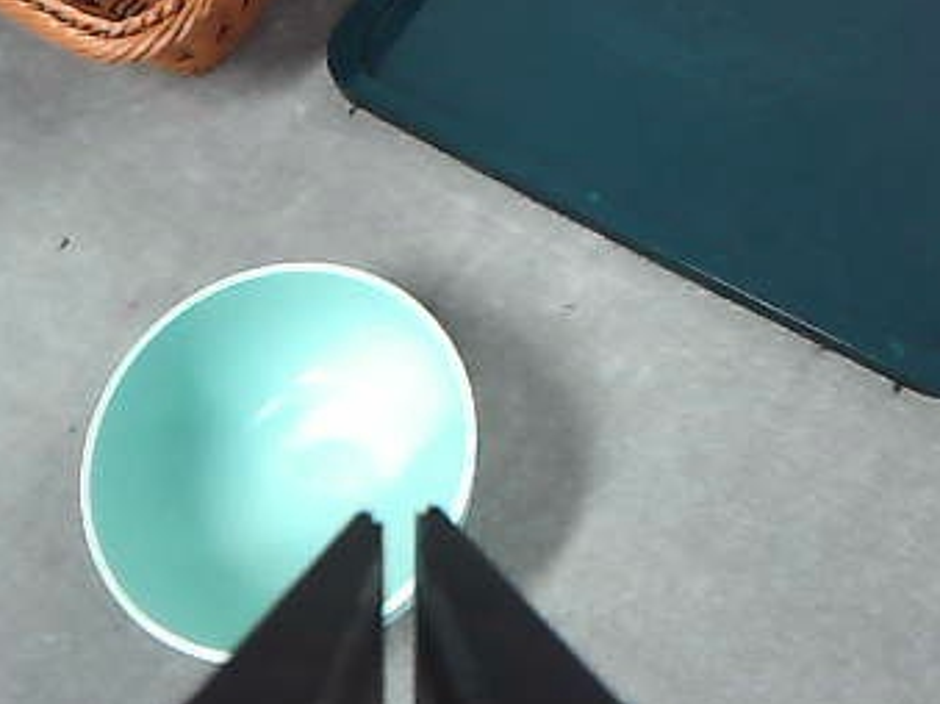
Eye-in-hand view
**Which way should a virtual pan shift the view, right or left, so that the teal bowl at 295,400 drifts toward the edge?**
Right

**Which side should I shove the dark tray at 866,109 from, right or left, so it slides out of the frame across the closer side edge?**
Left

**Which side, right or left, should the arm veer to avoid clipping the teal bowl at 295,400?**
Right

